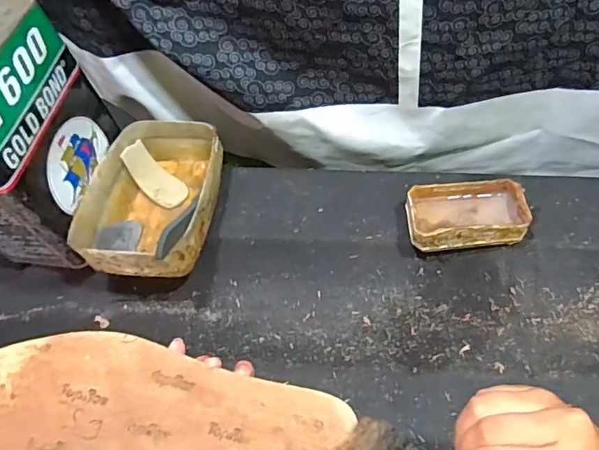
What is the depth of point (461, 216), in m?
0.52
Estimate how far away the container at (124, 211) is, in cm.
54.8
